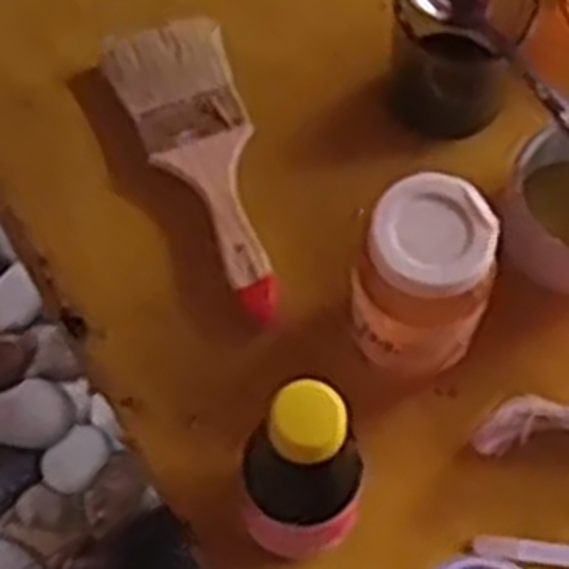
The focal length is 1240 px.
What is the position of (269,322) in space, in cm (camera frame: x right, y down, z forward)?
(-0.8, 1.9, 62.6)

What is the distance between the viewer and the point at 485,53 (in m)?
0.60

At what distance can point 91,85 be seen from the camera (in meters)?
0.68

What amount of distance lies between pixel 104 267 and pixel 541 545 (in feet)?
0.84

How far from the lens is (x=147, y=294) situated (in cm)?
62.8

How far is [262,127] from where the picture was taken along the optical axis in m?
0.67

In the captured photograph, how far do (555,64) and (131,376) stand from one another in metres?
0.30

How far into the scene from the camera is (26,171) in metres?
0.66

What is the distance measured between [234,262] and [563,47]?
0.23 meters

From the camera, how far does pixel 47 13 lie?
70.1cm

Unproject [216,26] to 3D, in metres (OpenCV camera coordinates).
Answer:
(-0.038, -0.143, 0.695)

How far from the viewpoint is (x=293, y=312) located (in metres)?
0.63

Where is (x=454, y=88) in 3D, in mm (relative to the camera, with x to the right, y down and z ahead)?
(89, -102, 653)

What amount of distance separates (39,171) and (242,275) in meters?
0.12

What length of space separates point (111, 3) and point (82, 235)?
0.15m

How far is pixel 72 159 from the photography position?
661 mm

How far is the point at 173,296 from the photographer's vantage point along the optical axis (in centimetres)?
62.8
